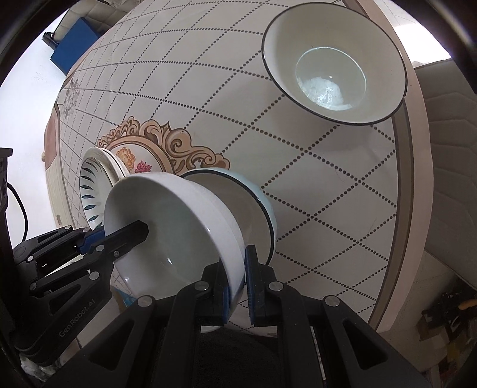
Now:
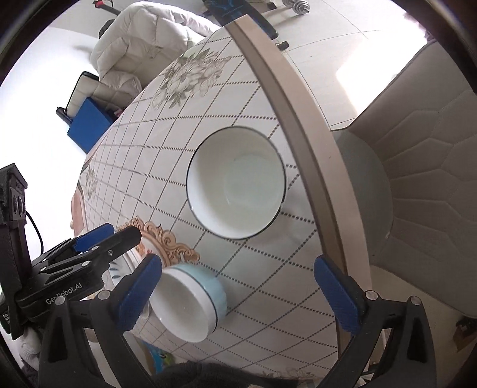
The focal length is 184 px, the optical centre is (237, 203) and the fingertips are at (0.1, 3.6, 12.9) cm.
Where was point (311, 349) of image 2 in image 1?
[355, 299]
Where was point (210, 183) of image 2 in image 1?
[283, 60]
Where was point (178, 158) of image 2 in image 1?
[216, 38]
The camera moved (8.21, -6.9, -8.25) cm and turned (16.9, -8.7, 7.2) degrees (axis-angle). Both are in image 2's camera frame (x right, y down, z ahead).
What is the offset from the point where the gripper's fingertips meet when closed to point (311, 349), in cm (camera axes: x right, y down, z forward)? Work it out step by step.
Same point in image 1: (355, 299)
Lens distortion: too large to triangulate
Estimated depth ≈ 20.1 cm
Right of the camera ≈ 11.5 cm
Down from the camera ≈ 22.7 cm
Offset = (right, down, depth) − fingertips = (11.5, 22.7, 20.1) − (0.1, 3.6, 12.9) = (11.4, 19.1, 7.2) cm
Between the fingers? no
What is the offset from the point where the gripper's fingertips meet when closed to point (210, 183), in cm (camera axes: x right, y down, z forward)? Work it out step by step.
Same point in image 1: (283, 60)
Lens distortion: noticeable, but triangulation still works here
With the camera's turn undone = (283, 60) rotated by (-16.9, 8.7, -7.2) degrees = (291, 124)
Parallax in x = 291 − 210 = 81 px
Pixels from centre = 291 − 237 = 54 px
Depth = (focal length × move right − pixels from centre × move ahead) ÷ parallax = (184 × 8.21 − 54 × (-8.25)) ÷ 81 = (1510.64 − (-445.5)) ÷ 81 = 1956.14 ÷ 81 = 24.1 cm
Right of the camera = (x − centre x) × depth ÷ focal length = (210 − 237) × 24.1 ÷ 184 = -3.5 cm
Down from the camera = (y − centre y) × depth ÷ focal length = (183 − 203) × 24.1 ÷ 184 = -2.6 cm
Offset = (right, down, depth) − fingertips = (-3.5, -2.6, 24.1) − (0.1, 3.6, 12.9) = (-3.6, -6.2, 11.2) cm
Between the fingers? no
